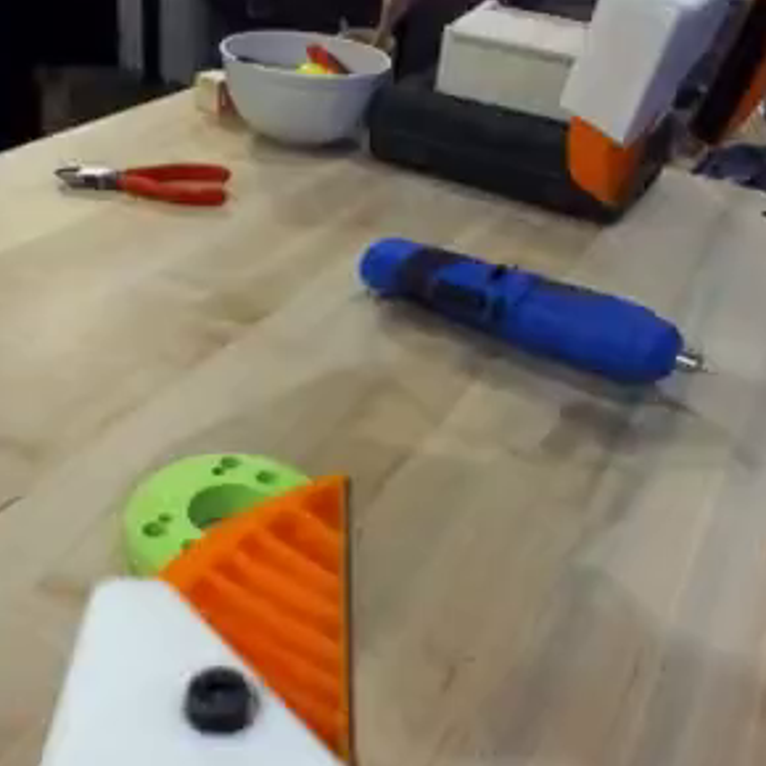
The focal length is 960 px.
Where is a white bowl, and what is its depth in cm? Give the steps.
Pixel: (305, 109)
Edge pixels: (228, 87), (379, 87)
Apparent size = 379 - 228 = 151 px
Actual size ≈ 13.0 cm
Distance = focal length · actual size / apparent size = 960 · 13.0 / 151 = 82.6 cm
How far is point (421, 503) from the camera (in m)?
0.463
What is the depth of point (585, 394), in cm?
56.2
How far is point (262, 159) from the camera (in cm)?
83.1
